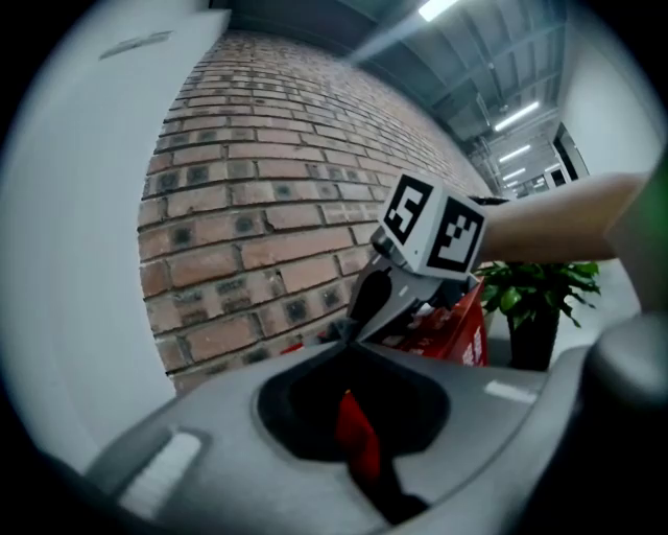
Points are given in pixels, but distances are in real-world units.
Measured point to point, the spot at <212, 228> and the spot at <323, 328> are 26.9 cm apart.
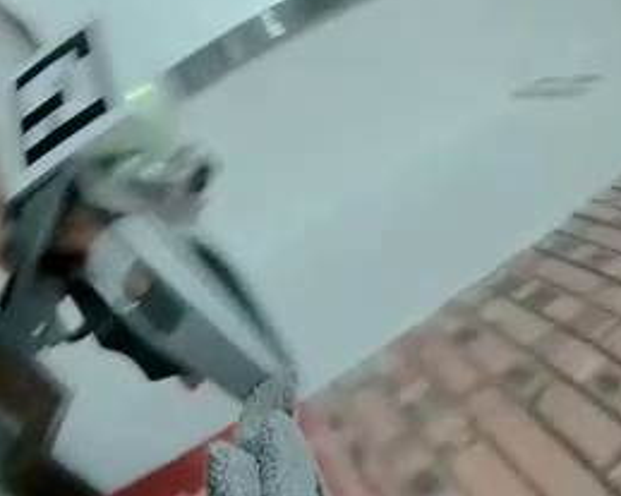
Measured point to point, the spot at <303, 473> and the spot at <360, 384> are 46.7 cm apart.
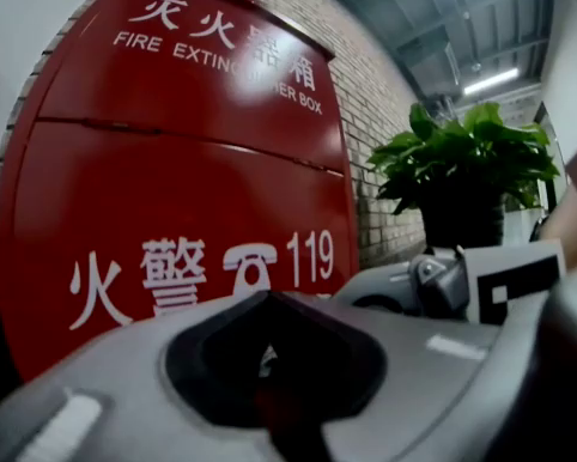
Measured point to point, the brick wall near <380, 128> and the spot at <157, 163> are 106.8 cm apart.
